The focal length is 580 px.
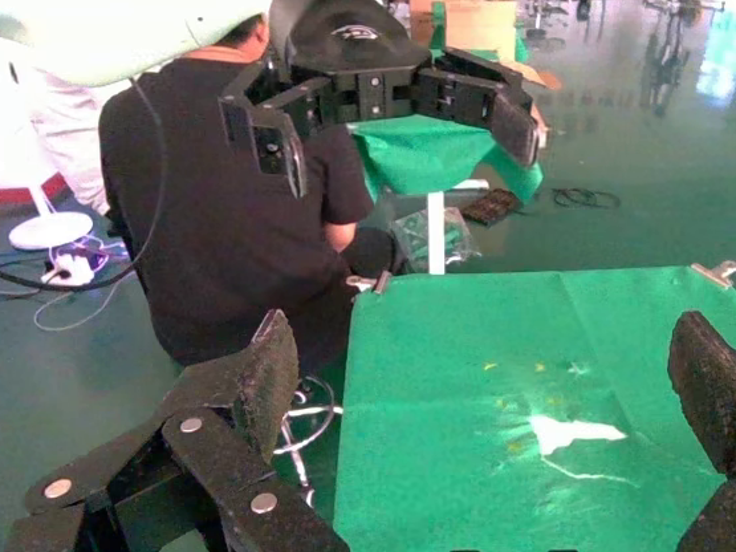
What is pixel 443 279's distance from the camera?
2.965 feet

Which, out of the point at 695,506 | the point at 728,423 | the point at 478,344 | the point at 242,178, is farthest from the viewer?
the point at 242,178

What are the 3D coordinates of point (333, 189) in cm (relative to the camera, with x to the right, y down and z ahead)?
(-5.6, -15.1, 103.0)

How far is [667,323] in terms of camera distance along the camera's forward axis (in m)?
0.765

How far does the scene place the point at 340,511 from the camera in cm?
57.1

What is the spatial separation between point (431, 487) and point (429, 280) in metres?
0.383

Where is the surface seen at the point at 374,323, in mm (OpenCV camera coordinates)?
(12, 67, 822)

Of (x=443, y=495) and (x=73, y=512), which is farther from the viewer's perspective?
(x=443, y=495)

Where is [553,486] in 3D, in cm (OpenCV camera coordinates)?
(19.0, 21.5, 56.7)

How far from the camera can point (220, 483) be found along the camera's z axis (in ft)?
0.290

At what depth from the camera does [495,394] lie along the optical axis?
683 mm

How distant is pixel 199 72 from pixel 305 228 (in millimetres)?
281

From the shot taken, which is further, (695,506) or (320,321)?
(320,321)

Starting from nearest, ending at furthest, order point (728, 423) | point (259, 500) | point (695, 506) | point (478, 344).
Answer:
point (259, 500)
point (728, 423)
point (695, 506)
point (478, 344)

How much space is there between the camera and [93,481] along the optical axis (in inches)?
3.67

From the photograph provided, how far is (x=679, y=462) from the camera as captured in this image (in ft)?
1.880

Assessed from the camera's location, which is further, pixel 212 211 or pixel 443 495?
pixel 212 211

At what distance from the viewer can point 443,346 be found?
76.8 cm

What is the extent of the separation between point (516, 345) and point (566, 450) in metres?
0.181

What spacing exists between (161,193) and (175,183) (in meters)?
0.030

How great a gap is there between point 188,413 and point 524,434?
0.582 metres

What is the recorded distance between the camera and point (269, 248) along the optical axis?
3.208 feet
